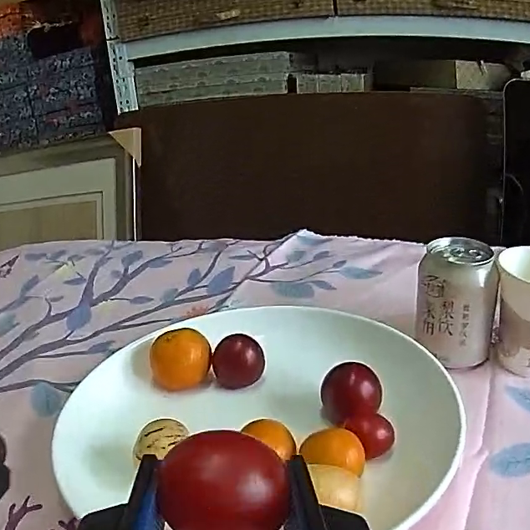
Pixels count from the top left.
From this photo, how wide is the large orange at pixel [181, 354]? My estimate is 4.5 cm.
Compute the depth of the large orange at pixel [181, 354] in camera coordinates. Approximately 36.9 cm.
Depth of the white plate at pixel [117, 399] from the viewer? 37.2 cm.
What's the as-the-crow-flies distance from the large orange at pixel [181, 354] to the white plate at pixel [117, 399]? About 5.9 cm.
